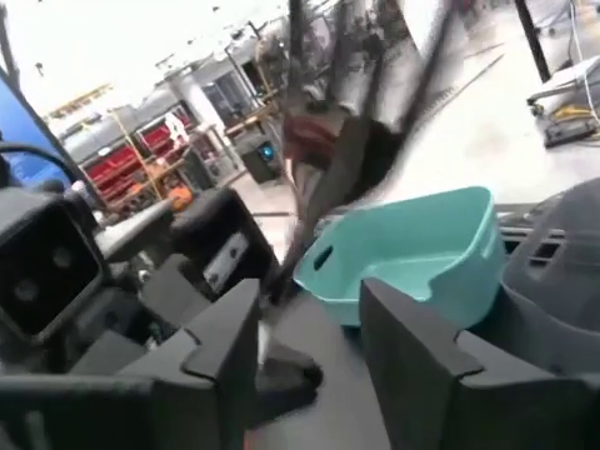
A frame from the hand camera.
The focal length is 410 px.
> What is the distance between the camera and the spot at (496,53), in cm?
Estimated at 437.8 cm.
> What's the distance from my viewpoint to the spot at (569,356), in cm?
I'd say 27.7 cm.
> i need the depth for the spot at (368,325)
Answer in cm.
Close to 9.7 cm.
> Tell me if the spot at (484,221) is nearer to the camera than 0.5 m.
yes
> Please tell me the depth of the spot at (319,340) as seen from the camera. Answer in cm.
About 47.9 cm from the camera.
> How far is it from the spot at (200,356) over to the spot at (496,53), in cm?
I'd say 511.9 cm.
